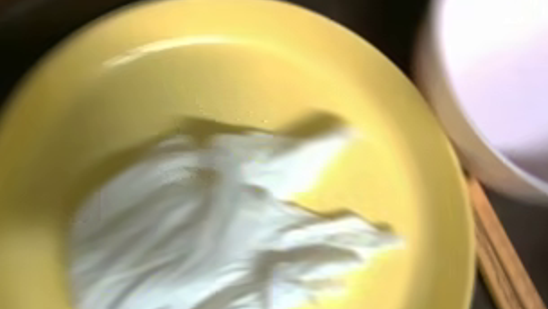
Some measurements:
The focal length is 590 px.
Camera distance of the surface at column 424, row 176?
1: 24.0 centimetres 2: 13.5 centimetres
1: 24.0 centimetres
Camera distance of the surface at column 239, row 92?
1: 5.1 centimetres 2: 24.3 centimetres 3: 11.2 centimetres
2: 24.3 centimetres
Camera distance of the surface at column 108, row 11?
1: 52.1 centimetres 2: 24.5 centimetres 3: 35.7 centimetres
2: 24.5 centimetres
Camera distance of the surface at column 157, row 254?
1: 20.8 centimetres 2: 10.5 centimetres
1: 20.8 centimetres
Camera distance of the surface at column 541, row 272?
1: 25.4 centimetres 2: 17.3 centimetres 3: 54.3 centimetres 4: 37.1 centimetres
1: 25.4 centimetres
Camera distance of the surface at column 45, row 65?
1: 21.1 centimetres 2: 64.3 centimetres 3: 36.8 centimetres
1: 21.1 centimetres
